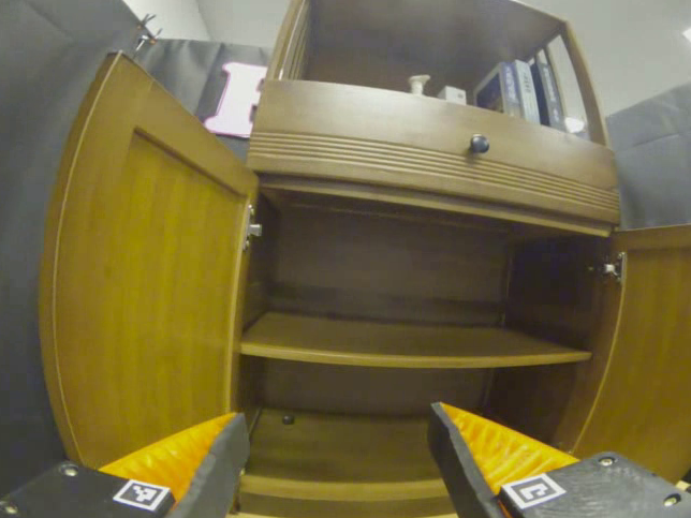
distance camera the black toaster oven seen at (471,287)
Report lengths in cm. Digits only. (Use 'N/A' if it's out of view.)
N/A
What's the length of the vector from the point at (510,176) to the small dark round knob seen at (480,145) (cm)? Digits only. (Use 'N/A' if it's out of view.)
3.9
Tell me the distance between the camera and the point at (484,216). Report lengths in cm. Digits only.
25.5
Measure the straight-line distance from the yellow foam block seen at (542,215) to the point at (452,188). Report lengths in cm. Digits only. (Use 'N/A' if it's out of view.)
N/A
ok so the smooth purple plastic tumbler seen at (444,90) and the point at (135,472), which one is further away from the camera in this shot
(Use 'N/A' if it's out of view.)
N/A
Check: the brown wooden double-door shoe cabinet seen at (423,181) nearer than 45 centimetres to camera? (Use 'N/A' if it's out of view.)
Yes.
